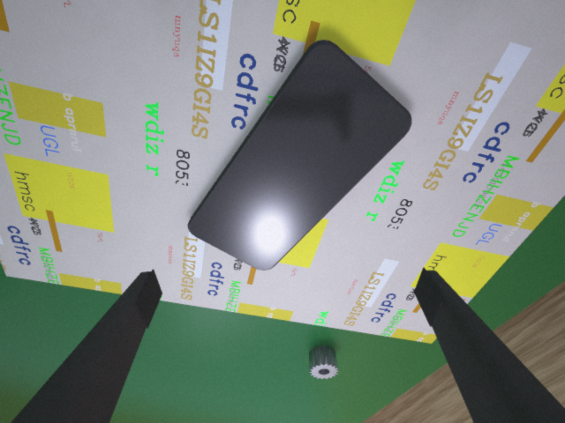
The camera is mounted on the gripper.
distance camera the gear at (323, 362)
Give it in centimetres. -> 29.6 cm.
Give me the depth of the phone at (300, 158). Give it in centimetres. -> 18.3 cm.
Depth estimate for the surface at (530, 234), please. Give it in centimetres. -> 22.6 cm.
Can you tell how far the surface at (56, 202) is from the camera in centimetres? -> 21.3 cm.
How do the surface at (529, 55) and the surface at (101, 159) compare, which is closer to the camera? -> The surface at (529, 55).
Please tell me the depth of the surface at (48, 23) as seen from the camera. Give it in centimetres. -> 15.2 cm.
